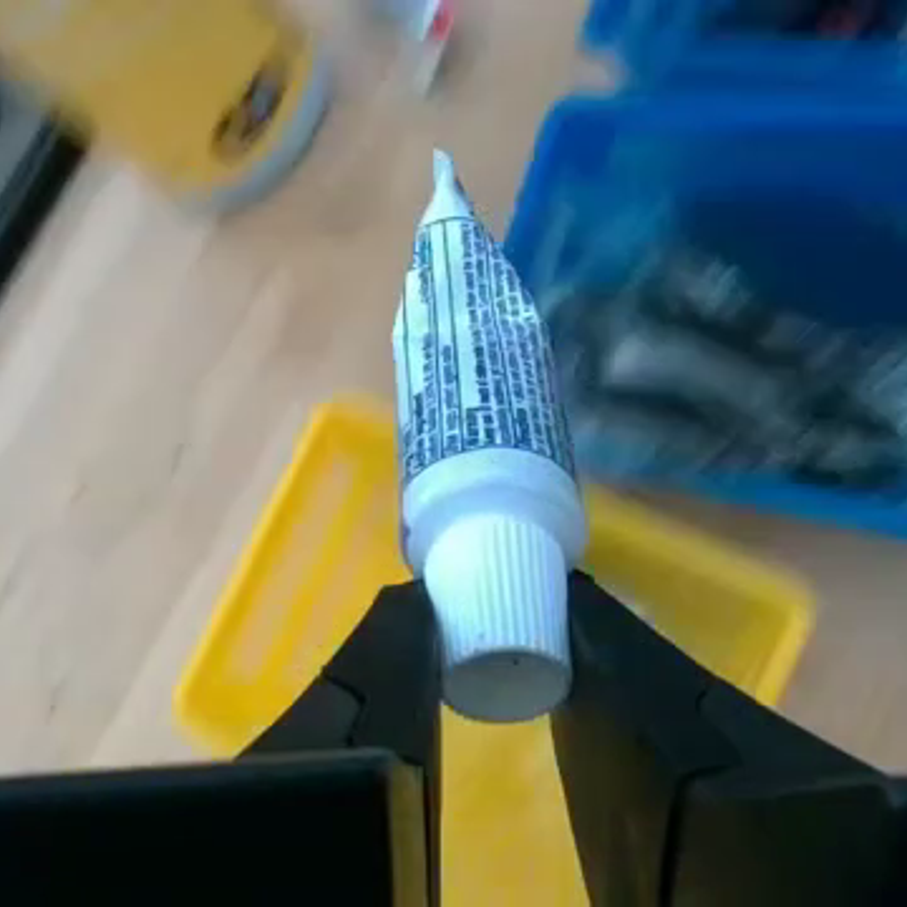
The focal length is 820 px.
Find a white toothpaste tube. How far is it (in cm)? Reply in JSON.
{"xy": [495, 517], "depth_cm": 9.6}
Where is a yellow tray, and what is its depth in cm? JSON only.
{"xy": [729, 608], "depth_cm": 20.7}
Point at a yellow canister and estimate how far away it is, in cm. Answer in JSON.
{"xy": [187, 79], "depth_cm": 31.3}
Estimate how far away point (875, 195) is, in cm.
23.1
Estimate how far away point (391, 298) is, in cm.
32.9
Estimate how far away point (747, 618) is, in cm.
20.5
